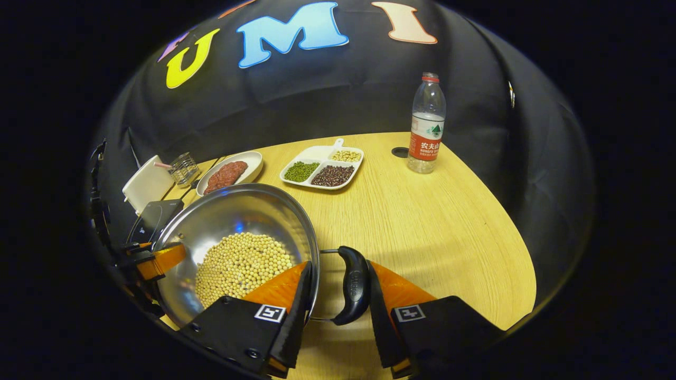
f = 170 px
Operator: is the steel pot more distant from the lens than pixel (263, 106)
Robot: No
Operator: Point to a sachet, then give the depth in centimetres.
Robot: Not visible
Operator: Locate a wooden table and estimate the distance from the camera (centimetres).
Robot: (448, 221), 21 cm
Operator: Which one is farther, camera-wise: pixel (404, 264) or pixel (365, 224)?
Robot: pixel (365, 224)
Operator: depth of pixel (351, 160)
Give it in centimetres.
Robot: 36
